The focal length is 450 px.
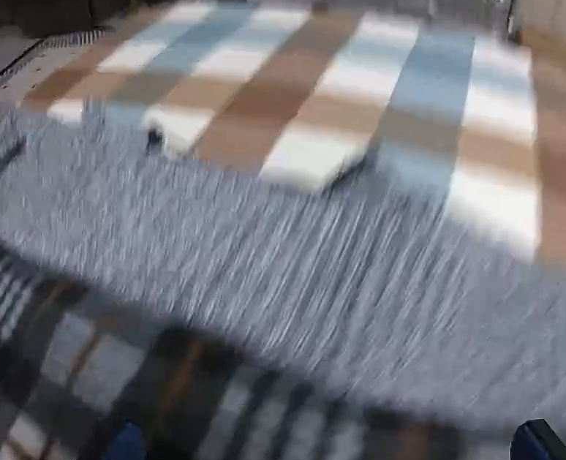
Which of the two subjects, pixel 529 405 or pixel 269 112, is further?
pixel 269 112

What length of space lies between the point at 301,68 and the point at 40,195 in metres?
0.256

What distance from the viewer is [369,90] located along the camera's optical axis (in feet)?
1.216

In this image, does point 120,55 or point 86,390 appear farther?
point 120,55

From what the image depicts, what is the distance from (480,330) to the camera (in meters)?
0.175

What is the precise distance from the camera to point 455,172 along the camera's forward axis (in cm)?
30.1

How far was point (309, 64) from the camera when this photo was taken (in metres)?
0.404

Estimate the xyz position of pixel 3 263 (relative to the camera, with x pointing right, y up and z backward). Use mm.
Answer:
(-160, -14, -221)

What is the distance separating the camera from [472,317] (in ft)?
0.588

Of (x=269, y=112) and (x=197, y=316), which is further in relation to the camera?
(x=269, y=112)

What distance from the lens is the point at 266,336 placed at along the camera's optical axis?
7.05 inches

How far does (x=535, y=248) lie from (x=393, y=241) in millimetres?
122

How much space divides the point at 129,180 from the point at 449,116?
0.823 ft

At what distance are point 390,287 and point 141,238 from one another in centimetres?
11.9

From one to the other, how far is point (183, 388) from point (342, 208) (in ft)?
0.348

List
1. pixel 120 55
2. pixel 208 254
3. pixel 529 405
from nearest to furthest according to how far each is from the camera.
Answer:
pixel 529 405 → pixel 208 254 → pixel 120 55

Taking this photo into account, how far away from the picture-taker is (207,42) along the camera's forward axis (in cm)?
45.2

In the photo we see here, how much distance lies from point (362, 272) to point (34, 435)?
0.532ft

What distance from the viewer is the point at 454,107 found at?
0.352 metres

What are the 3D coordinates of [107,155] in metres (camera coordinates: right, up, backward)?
(-0.105, 0.046, -0.254)

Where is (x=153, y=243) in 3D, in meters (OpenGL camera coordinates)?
(-0.062, -0.005, -0.210)

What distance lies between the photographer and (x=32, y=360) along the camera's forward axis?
18.0 cm

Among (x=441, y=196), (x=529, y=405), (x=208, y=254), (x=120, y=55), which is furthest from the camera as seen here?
(x=120, y=55)
